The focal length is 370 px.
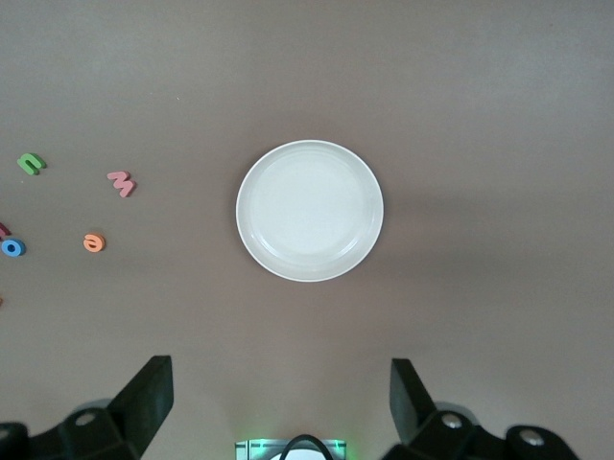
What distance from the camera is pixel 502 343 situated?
608 millimetres

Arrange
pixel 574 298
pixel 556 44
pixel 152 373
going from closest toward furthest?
pixel 152 373 < pixel 556 44 < pixel 574 298

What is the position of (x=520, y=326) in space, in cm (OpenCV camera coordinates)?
(34.3, 15.4, 59.8)

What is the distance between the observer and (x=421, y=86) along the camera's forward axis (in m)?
0.478

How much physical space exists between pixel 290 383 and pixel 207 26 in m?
0.538

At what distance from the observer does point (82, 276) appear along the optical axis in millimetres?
539

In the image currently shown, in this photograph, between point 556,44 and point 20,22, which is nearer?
point 20,22

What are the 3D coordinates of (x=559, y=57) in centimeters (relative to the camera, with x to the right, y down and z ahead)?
(32.3, -22.4, 47.5)

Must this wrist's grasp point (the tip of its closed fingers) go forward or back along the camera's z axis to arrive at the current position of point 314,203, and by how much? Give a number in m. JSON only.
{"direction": "forward", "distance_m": 0.353}

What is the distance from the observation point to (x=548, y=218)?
54.2 centimetres

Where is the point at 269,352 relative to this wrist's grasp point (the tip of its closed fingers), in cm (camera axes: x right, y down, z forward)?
(-5.4, 13.4, 43.0)

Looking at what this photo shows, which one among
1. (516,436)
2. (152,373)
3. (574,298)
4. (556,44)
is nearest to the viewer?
(516,436)

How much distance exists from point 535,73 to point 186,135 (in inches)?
18.22

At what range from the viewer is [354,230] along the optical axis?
0.528m

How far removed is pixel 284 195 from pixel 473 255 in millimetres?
297

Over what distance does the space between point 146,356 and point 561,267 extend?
665 millimetres

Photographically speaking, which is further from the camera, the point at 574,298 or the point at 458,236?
the point at 574,298

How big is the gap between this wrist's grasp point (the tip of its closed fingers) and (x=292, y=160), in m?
0.363

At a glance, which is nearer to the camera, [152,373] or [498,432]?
[152,373]

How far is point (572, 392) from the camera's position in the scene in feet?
2.121

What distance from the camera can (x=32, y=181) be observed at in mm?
493

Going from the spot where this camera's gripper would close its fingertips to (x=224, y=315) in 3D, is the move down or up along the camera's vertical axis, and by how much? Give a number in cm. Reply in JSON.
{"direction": "down", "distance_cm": 7.0}

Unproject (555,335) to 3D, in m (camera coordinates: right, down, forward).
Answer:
(0.407, 0.173, 0.607)

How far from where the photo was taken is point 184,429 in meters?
0.636

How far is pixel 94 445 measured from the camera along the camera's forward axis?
0.096m

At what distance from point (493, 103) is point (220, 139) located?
36.5 centimetres

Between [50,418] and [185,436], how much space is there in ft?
0.733
